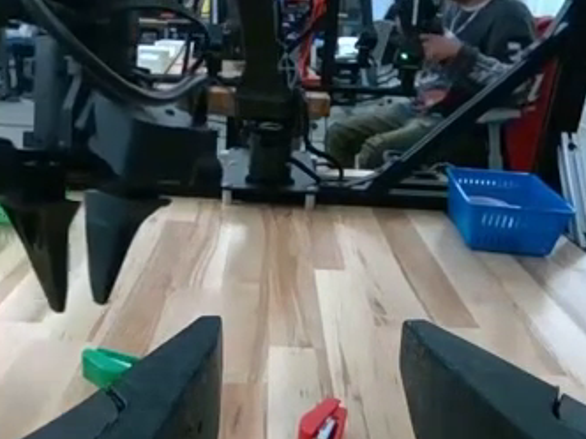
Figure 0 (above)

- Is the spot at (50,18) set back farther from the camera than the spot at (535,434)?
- Yes
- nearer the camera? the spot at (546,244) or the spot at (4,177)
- The spot at (4,177) is closest.
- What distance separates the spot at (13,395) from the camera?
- I'd say 34.9 cm.
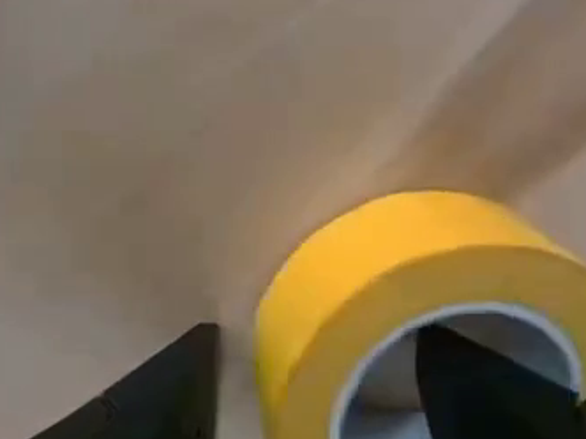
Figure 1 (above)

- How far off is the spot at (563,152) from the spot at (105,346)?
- Close to 9.7 cm.
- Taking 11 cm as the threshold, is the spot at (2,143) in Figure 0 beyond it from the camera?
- Yes
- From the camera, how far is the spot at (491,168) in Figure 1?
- I'd say 11.2 cm.
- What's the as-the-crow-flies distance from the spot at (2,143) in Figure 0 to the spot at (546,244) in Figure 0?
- It's about 55.6 cm.
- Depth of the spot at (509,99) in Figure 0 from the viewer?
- 75.3 cm.
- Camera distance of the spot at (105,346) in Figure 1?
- 10.8 cm or so.
